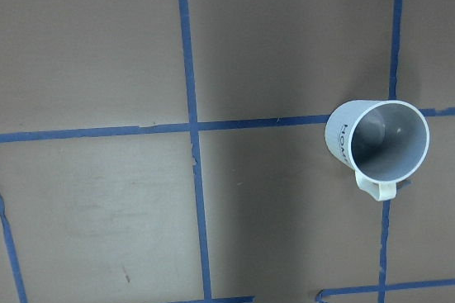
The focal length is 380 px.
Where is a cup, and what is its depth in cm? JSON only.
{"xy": [379, 138], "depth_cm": 46.5}
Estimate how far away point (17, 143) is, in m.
0.447
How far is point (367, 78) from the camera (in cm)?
45.3
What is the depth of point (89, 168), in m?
0.461
